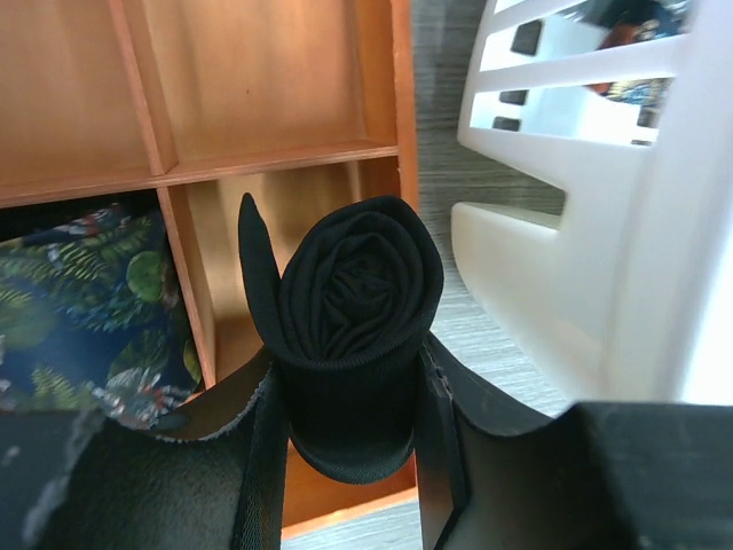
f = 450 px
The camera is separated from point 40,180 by 17 centimetres.
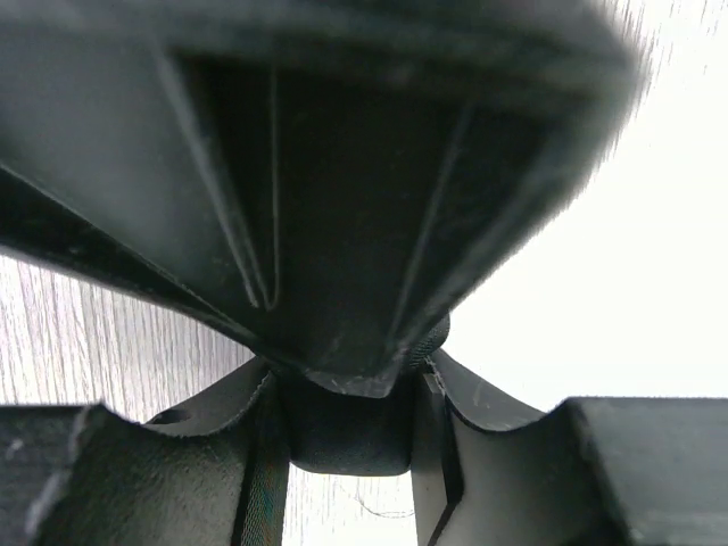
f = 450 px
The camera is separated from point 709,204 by 14 centimetres.
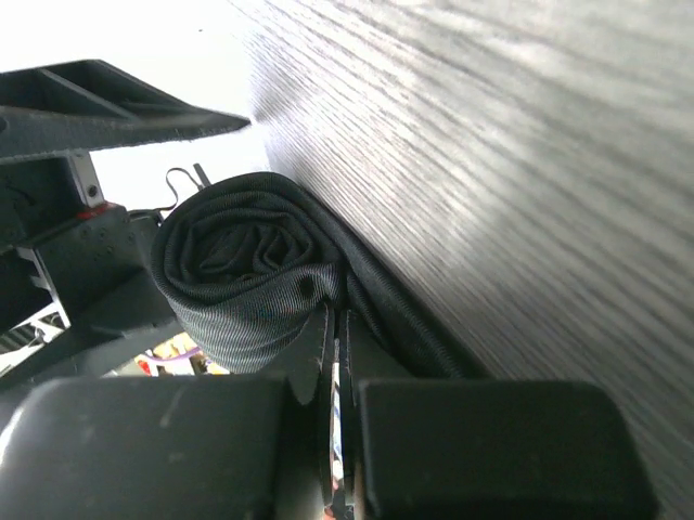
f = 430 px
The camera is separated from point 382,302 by 12 centimetres.
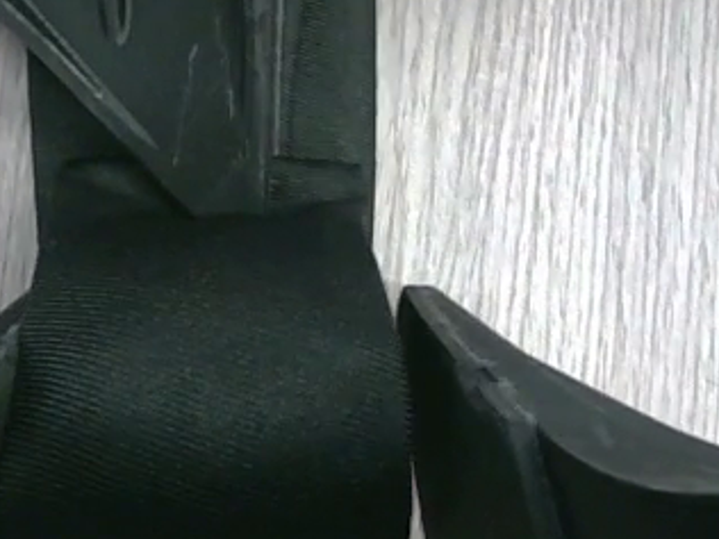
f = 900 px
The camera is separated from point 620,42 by 17 centimetres.
